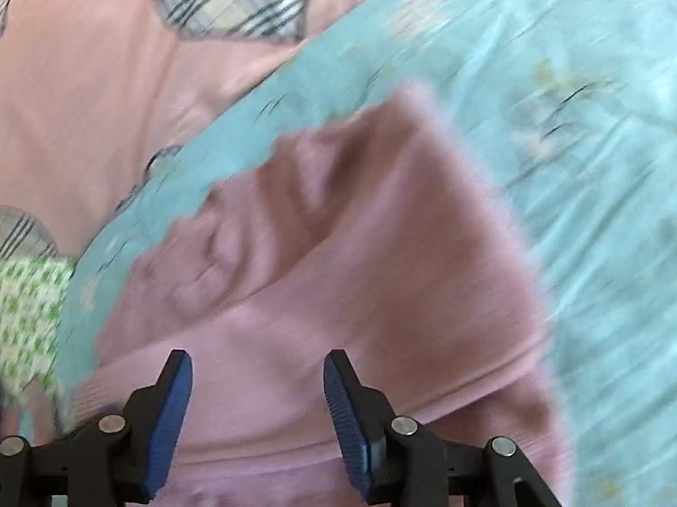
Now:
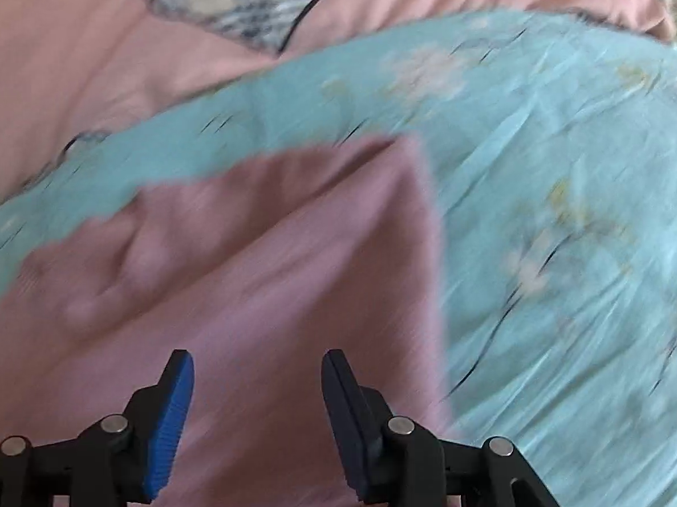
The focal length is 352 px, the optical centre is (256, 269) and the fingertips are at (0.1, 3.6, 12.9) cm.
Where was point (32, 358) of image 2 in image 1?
[153, 341]
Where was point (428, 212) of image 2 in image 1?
[446, 130]
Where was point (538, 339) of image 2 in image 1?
[561, 191]
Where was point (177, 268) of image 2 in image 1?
[260, 240]
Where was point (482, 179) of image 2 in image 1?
[476, 82]
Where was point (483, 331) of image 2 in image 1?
[511, 195]
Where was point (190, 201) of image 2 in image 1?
[261, 180]
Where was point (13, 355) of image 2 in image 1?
[136, 344]
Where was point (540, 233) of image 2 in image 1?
[536, 108]
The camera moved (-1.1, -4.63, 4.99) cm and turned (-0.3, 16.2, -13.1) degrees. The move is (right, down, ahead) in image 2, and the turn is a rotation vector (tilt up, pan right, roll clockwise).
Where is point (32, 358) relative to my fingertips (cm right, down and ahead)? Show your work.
Same point in image 1: (153, 341)
Lens distortion: too large to triangulate
Estimated depth ≈ 24.8 cm
Right of the camera ≈ -19.0 cm
Down from the camera ≈ 7.5 cm
From the fingertips = (right, down, depth) - fingertips = (-19.0, 7.5, 24.8) - (0.1, 3.6, 12.9) = (-19.1, 3.9, 11.9) cm
Between the fingers? no
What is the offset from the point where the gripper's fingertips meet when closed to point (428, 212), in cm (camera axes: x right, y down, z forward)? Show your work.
Same point in image 1: (446, 130)
Lens distortion: too large to triangulate
Estimated depth ≈ 17.5 cm
Right of the camera ≈ 9.5 cm
Down from the camera ≈ -3.1 cm
From the fingertips = (right, down, depth) - fingertips = (9.5, -3.1, 17.5) - (0.1, 3.6, 12.9) = (9.4, -6.7, 4.6) cm
Between the fingers? no
